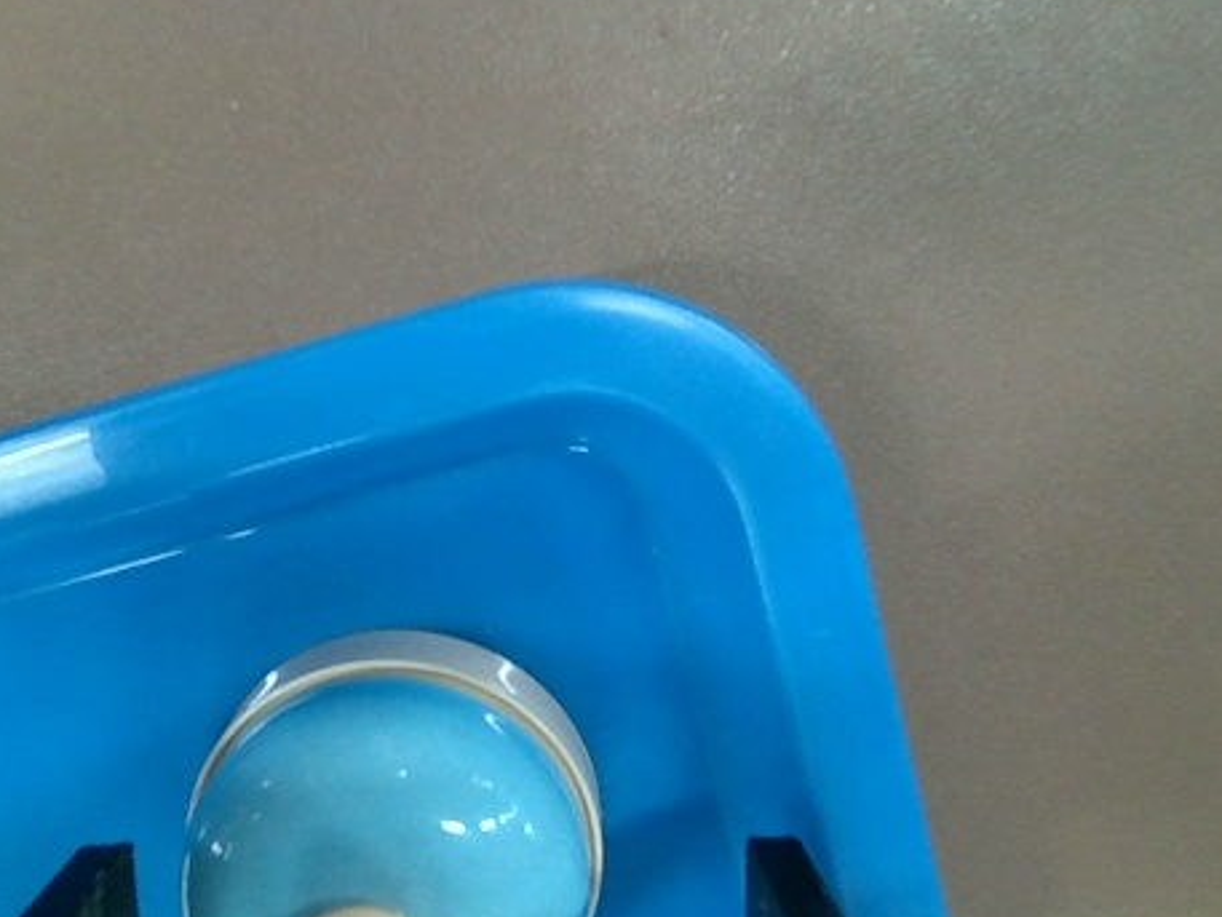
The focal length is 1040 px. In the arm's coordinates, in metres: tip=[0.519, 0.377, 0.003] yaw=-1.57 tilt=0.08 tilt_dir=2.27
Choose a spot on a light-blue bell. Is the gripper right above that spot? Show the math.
Light-blue bell: at (399, 870)
Going straight down, the gripper lands at: (440, 859)
Offset right in the image ≈ -0.001 m
Offset up in the image ≈ 0.016 m
Image right, in the arm's axes = (cos(yaw), sin(yaw)) = (cos(-1.57), sin(-1.57)) = (0.001, -1.000)
Image up, in the arm's axes = (-sin(yaw), cos(yaw)) = (1.000, 0.001)
Move = offset right × image right + offset up × image up = -0.001 × (0.001, -1.000) + 0.016 × (1.000, 0.001) = (0.016, 0.001) m
New position = tip + move = (0.519, 0.377) + (0.016, 0.001) = (0.535, 0.378) m
Length of the move = √(0.016² + 0.001²) = 0.016 m
Lined up (within 0.02 m)? 0.016 < 0.02, so yes
